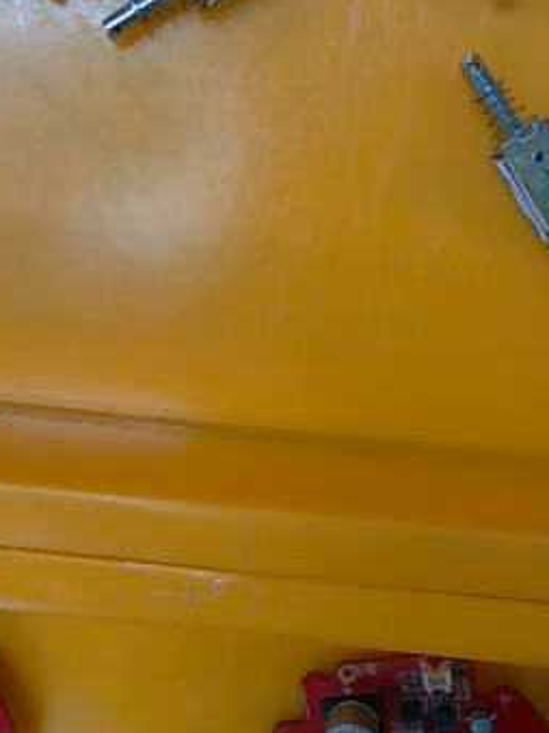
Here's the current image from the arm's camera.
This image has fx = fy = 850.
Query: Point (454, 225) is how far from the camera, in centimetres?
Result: 24.0 cm.
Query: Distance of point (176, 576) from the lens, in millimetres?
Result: 184 mm.
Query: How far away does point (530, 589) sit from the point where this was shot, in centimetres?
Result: 18.7 cm.
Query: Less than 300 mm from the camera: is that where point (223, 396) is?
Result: Yes.
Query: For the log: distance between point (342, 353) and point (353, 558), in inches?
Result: 2.9 in.
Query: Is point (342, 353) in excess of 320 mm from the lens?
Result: No.
